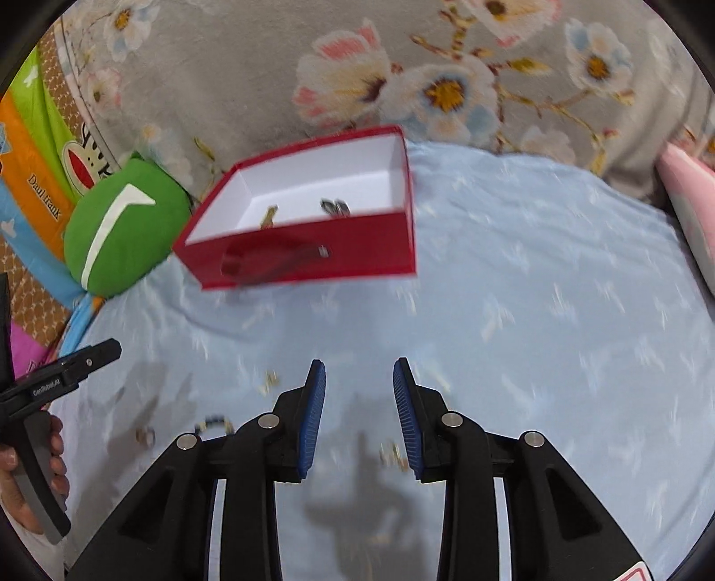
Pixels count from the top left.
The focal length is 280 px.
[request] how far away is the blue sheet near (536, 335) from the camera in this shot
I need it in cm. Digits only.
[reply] 23.0
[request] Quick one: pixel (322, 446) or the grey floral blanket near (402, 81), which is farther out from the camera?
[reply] grey floral blanket near (402, 81)
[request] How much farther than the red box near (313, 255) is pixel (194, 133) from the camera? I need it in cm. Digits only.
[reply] 10.6
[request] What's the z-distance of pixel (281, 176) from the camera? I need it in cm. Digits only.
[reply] 48.4
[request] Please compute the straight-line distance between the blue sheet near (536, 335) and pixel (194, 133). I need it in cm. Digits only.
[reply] 65.7
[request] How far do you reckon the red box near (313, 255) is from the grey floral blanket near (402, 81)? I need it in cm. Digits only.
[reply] 33.3
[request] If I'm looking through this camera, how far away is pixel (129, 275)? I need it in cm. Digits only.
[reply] 45.4
